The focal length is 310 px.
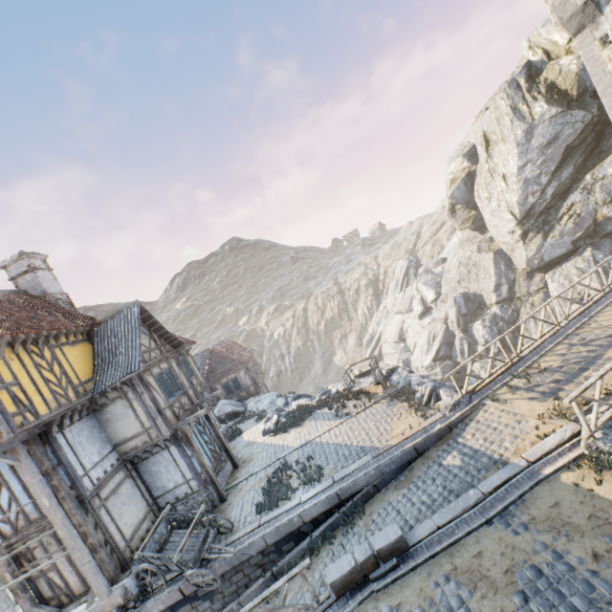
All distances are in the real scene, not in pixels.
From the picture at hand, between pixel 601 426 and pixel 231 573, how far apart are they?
39.3 ft

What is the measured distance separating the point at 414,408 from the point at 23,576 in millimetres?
14345

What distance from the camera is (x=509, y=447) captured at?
8.89m

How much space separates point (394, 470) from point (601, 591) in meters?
6.10

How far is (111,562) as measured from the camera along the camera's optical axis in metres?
10.4

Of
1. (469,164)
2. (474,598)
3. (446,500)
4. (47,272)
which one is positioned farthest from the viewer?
(469,164)

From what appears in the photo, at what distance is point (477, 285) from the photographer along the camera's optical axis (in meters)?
31.6

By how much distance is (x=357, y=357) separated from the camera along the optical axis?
4925cm

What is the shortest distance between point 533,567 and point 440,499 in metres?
3.24

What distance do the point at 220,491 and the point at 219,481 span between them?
1273mm

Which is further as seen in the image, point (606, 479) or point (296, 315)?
point (296, 315)

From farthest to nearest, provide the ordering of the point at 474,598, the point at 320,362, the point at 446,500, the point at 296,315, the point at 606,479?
1. the point at 296,315
2. the point at 320,362
3. the point at 446,500
4. the point at 606,479
5. the point at 474,598

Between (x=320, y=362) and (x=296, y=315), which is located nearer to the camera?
(x=320, y=362)

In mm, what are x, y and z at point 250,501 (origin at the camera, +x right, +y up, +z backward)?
(-2332, -8153, -12758)

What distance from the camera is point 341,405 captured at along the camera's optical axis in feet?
55.3

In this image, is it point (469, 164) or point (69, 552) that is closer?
point (69, 552)

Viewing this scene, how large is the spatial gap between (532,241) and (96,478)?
31580 mm

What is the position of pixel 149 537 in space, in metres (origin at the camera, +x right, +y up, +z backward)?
(-5.43, -8.06, -10.63)

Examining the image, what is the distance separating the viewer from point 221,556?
1014 cm

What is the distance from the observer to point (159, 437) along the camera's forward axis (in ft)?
42.3

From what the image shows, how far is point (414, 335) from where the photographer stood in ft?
129

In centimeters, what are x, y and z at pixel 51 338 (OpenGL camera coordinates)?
(-979, -123, -1176)

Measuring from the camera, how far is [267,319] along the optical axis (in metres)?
76.6
